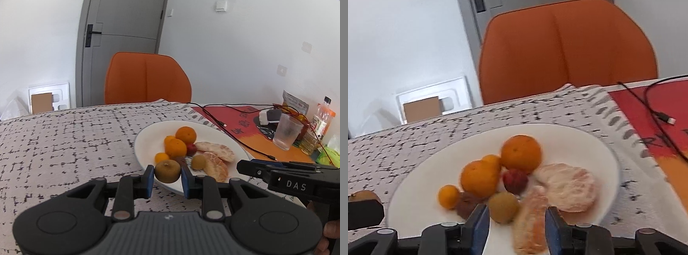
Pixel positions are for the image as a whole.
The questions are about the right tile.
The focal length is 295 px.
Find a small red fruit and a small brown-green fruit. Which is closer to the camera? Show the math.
Small red fruit: at (515, 181), depth ≈ 27.8 cm
Small brown-green fruit: at (503, 206), depth ≈ 24.5 cm
Depths: 24.5 < 27.8
Closer to the camera: small brown-green fruit
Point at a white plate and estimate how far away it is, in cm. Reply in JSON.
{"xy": [602, 157], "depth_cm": 25.1}
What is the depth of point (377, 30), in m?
1.574
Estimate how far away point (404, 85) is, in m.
1.736
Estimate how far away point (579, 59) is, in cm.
77.7
